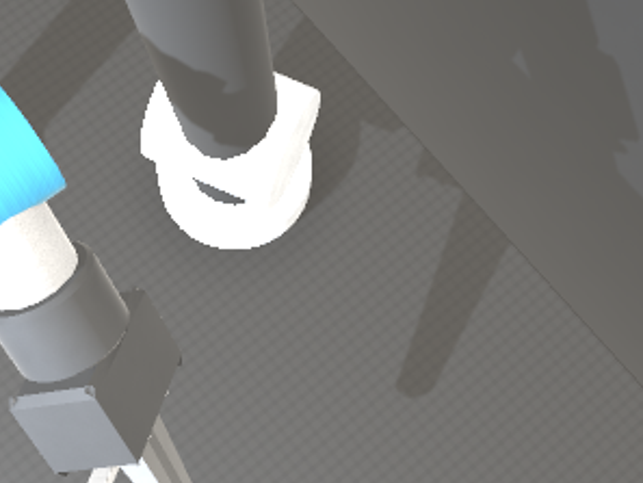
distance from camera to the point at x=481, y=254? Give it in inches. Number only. 36.7
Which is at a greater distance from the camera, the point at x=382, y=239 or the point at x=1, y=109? point at x=382, y=239
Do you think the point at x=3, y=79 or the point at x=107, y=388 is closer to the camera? point at x=107, y=388
